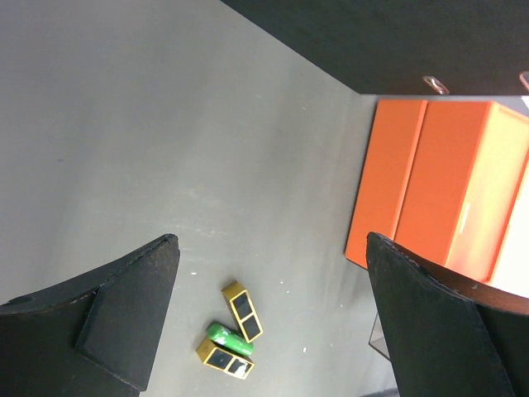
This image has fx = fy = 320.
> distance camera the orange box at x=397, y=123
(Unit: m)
That's 0.414 m.
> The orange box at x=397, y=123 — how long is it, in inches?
Maybe 8.9 in.
